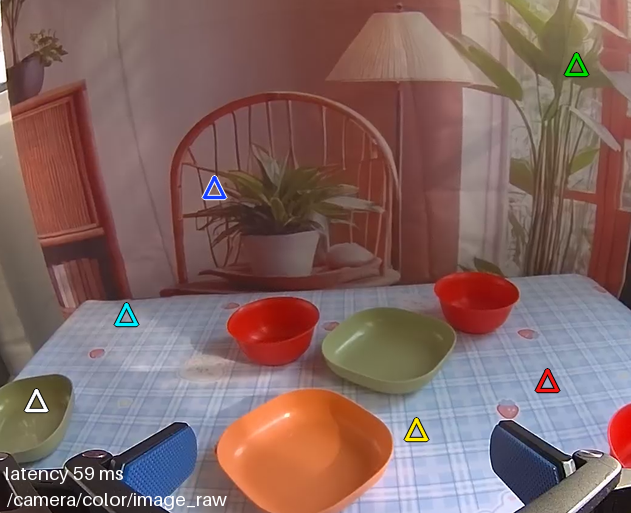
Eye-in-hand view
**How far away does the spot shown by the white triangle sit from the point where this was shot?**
Its depth is about 504 millimetres.

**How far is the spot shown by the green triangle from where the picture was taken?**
680 millimetres or so.

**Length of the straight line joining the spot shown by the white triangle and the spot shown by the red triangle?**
Best guess: 656 millimetres.

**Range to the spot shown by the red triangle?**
Its depth is about 473 millimetres.

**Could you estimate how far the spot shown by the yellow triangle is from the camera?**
Maybe 433 millimetres.

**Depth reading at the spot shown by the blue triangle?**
Depth: 806 millimetres.

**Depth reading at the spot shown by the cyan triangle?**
I'd say 737 millimetres.

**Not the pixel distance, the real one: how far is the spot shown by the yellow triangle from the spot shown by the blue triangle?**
Roughly 559 millimetres in a straight line.

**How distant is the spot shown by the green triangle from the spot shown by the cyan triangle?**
Around 919 millimetres, point to point.

